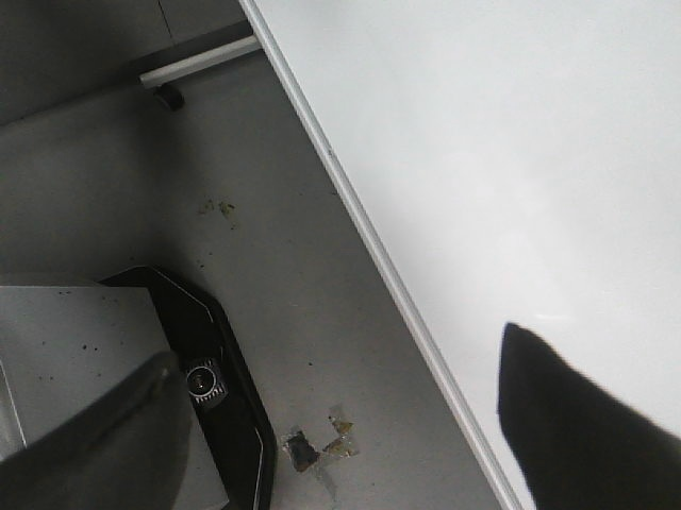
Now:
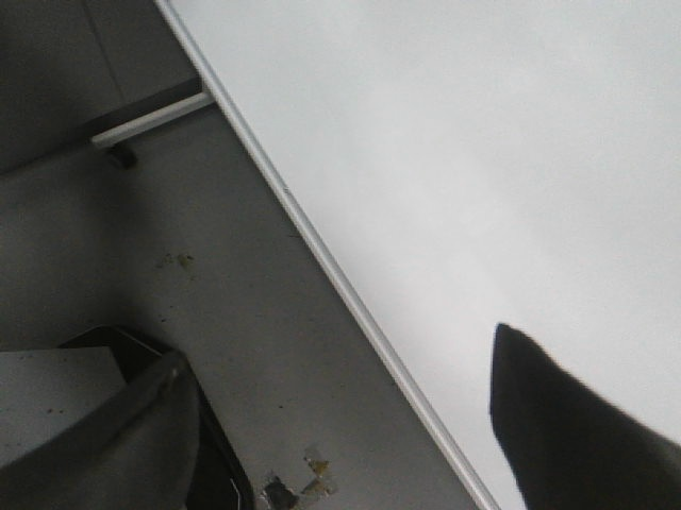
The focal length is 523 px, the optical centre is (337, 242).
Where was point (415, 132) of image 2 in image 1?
[482, 97]
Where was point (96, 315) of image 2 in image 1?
[136, 255]
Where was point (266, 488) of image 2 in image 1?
[289, 441]
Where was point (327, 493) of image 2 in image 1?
[348, 454]
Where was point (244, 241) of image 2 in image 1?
[286, 194]
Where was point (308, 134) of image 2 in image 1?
[359, 90]
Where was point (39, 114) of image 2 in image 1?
[90, 47]
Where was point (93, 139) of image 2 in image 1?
[141, 78]
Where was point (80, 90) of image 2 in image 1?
[131, 25]
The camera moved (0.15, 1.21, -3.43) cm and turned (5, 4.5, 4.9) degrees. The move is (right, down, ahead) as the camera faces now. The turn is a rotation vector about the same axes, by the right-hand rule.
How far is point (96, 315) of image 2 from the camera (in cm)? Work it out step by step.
Match in image 1: (136, 255)
Lens distortion: small
Corrected for the turn = (136, 255) rotated by (-5, -4.5, -4.9) degrees = (90, 322)
Parallax in y = 322 − 315 = 7 px, too small to triangulate
Depth ≈ 110.3 cm
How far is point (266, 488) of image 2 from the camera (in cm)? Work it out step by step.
Match in image 1: (289, 441)
Lens distortion: small
Corrected for the turn = (289, 441) rotated by (-5, -4.5, -4.9) degrees = (265, 503)
Parallax in y = 503 − 488 = 15 px
Pixels from centre = 503 − 242 = 261 px
Depth = (focal length × move down − pixels from centre × move ahead) ÷ parallax = (523 × 1.21 − 261 × (-3.43)) ÷ 15 = (632.83 − (-895.23)) ÷ 15 = 1528.06 ÷ 15 = 101.9 cm
